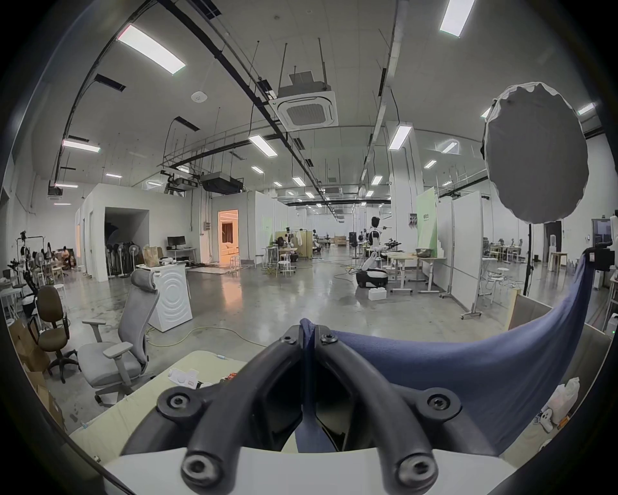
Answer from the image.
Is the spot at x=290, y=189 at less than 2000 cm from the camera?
Yes.

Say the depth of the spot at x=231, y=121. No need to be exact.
485 cm.

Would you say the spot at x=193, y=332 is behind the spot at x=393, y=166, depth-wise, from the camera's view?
No.

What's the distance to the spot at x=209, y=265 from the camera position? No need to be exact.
661 cm.

